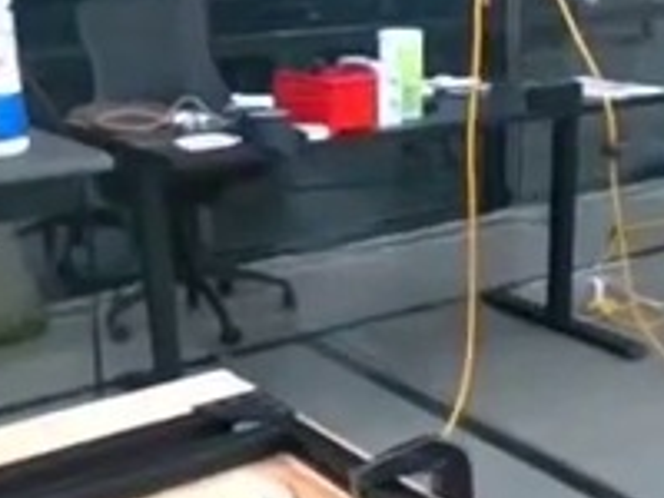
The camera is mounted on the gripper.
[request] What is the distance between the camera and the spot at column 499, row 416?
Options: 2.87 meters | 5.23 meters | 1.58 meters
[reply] 2.87 meters
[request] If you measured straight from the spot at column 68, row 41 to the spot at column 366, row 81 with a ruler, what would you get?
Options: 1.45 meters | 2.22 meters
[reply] 1.45 meters
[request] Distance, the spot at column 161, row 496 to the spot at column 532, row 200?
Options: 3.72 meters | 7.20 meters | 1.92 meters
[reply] 3.72 meters
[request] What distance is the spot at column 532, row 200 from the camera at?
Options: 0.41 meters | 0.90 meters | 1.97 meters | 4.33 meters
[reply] 4.33 meters
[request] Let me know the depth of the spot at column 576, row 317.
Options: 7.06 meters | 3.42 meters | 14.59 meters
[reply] 3.42 meters
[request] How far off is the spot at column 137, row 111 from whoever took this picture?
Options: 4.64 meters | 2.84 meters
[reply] 2.84 meters
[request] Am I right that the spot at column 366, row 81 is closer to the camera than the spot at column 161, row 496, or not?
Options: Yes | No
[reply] No
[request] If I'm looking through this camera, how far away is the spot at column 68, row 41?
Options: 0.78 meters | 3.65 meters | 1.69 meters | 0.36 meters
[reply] 3.65 meters
